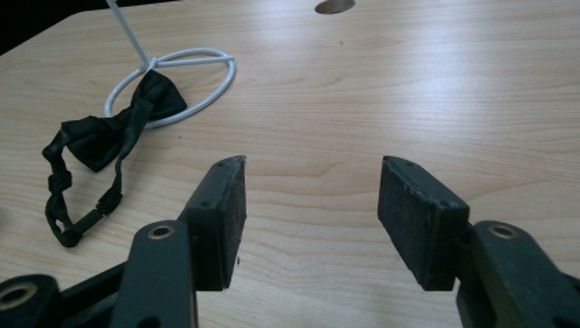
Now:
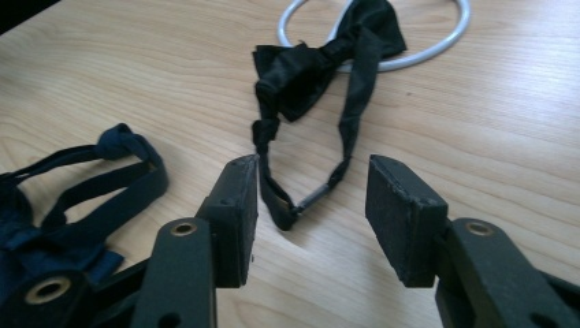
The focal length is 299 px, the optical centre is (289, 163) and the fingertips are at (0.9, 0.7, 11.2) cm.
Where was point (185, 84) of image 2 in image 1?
[24, 157]
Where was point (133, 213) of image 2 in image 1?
out of view
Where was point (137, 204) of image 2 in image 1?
out of view
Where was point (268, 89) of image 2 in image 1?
[49, 152]
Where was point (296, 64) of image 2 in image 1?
[77, 131]
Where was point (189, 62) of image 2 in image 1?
[32, 139]
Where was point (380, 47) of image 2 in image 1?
[150, 109]
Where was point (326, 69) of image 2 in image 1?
[117, 130]
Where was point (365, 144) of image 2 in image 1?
[141, 177]
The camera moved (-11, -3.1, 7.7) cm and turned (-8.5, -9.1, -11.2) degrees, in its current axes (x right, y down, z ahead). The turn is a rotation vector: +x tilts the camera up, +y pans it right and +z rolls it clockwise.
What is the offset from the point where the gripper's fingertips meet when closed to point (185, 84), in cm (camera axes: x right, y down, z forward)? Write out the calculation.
In image 1: (24, 157)
Lens distortion: small
Without the rotation = (24, 157) rotated by (8.5, 9.1, 11.2) degrees = (103, 73)
Parallax in x = 103 - 185 = -82 px
Pixels from centre = 103 - 289 = -186 px
Depth = (focal length · move right - pixels from centre · move ahead) / parallax = (299 · (-11) - (-186) · 7.7) / (-82) = (-3289 - (-1432.2)) / (-82) = -1856.8 / (-82) = 22.6 cm
Right of the camera = (x - centre x) · depth / focal length = (185 - 289) · 22.6 / 299 = -7.9 cm
Down from the camera = (y - centre y) · depth / focal length = (84 - 163) · 22.6 / 299 = -6.0 cm
Offset = (right, down, depth) - fingertips = (-7.9, -6.0, 22.6) - (0.9, 0.7, 11.2) = (-8.8, -6.7, 11.4) cm
Would closing now pinch that exact spot? no
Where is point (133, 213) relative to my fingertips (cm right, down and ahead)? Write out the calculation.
In image 1: out of view, so can't triangulate
Estimated depth ≈ 14.8 cm
Right of the camera = (x - centre x) · depth / focal length = (133 - 289) · 14.8 / 299 = -7.7 cm
Down from the camera = (y - centre y) · depth / focal length = (213 - 163) · 14.8 / 299 = 2.5 cm
Offset = (right, down, depth) - fingertips = (-7.7, 2.5, 14.8) - (0.9, 0.7, 11.2) = (-8.6, 1.8, 3.6) cm
Would closing now pinch that exact spot? no
